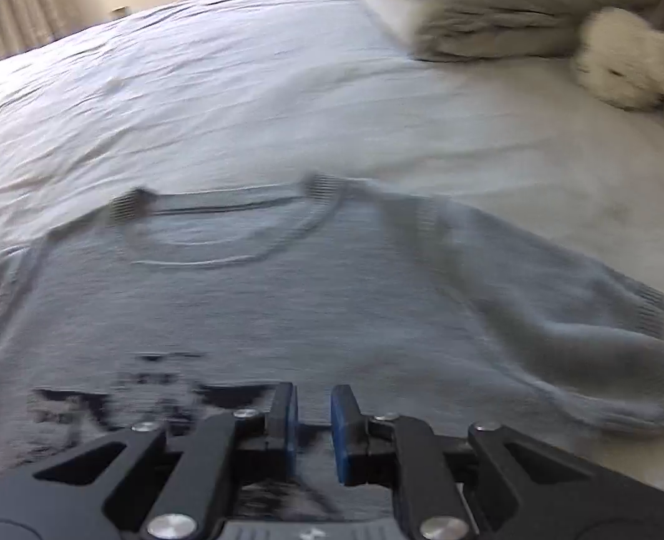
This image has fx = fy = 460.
Prompt: Camera distance of the point at (345, 15)? (Unit: millimeters)
Response: 755 mm.

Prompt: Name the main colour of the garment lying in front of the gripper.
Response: The garment is mostly grey.

Prompt: What distance separates the sweater located at (305, 303) from the camera? (Unit: millimeters)
Response: 289 mm.

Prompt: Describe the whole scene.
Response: A long-sleeved top with a dark printed design lies spread out on a pale, slightly wrinkled sheet. A black two-fingered gripper reaches in from the bottom edge, over the printed area. Folded fabric and a fluffy, light-coloured object sit near the top right, and part of a curtain shows at the top left.

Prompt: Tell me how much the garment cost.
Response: Can't tell from the photo.

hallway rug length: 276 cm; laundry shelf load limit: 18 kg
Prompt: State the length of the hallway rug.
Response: 276 cm

Prompt: How far does the camera sit from the point at (243, 306)? (Unit: millimeters)
Response: 293 mm.

Prompt: Quick check: how far is the sweater located at (305, 303) from the point at (345, 15)? (Unit: millimeters)
Response: 673 mm.

